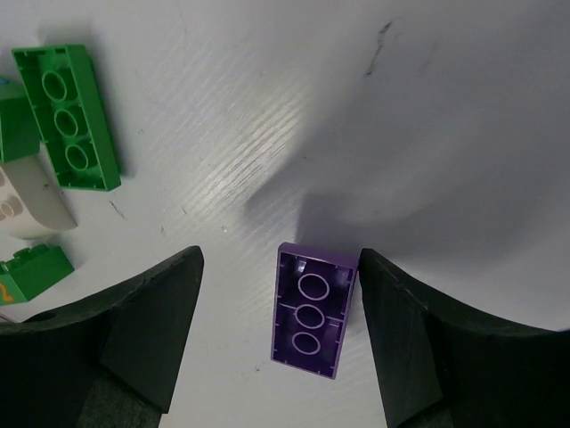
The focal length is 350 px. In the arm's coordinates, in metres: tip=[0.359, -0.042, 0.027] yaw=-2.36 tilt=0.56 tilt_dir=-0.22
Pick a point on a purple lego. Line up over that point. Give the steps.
Purple lego: at (315, 280)
Where the gripper would land: (279, 255)
Offset right in the image ≈ 0.017 m
Offset up in the image ≈ -0.007 m
Image right, in the arm's axes = (cos(yaw), sin(yaw)) = (cos(-2.36), sin(-2.36)) = (-0.710, -0.704)
Image up, in the arm's axes = (-sin(yaw), cos(yaw)) = (0.704, -0.710)
Move = offset right * image right + offset up * image up = 0.017 * (-0.710, -0.704) + (-0.007) * (0.704, -0.710) = (-0.017, -0.007) m
Target = tip + move = (0.359, -0.042) + (-0.017, -0.007) = (0.342, -0.049) m
Distance to move = sqrt((-0.017)^2 + (-0.007)^2) = 0.018 m
Already lined up (within 0.02 m)? 0.018 < 0.02, so yes
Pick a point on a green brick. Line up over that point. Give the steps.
Green brick: at (58, 78)
Where the gripper would land: (279, 255)
Offset right in the image ≈ -0.105 m
Offset up in the image ≈ 0.070 m
Image right, in the arm's axes = (cos(yaw), sin(yaw)) = (cos(-2.36), sin(-2.36)) = (-0.710, -0.704)
Image up, in the arm's axes = (-sin(yaw), cos(yaw)) = (0.704, -0.710)
Move = offset right * image right + offset up * image up = -0.105 * (-0.710, -0.704) + 0.070 * (0.704, -0.710) = (0.124, 0.024) m
Target = tip + move = (0.359, -0.042) + (0.124, 0.024) = (0.483, -0.018) m
Distance to move = sqrt(0.124^2 + 0.024^2) = 0.126 m
Already lined up (within 0.02 m)? 0.126 >= 0.02, so no
